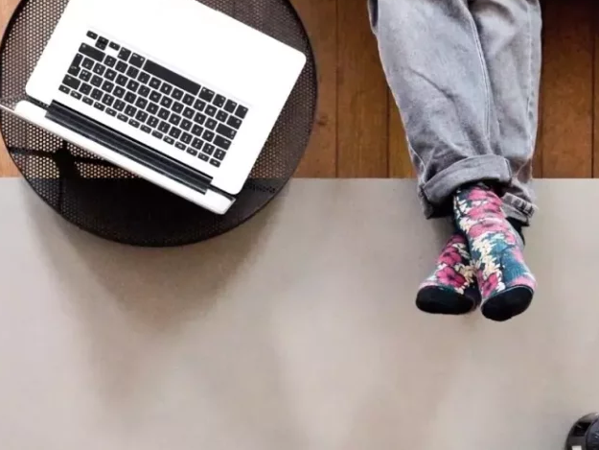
[request] From this photo, how wide is the silver laptop in metres?
[reply] 0.3 m
[request] Estimate depth: the laptop keyboard. In metres, please.
[reply] 1.5 m
[request] Let me know the length of the laptop keyboard. In metres, please.
[reply] 0.3 m
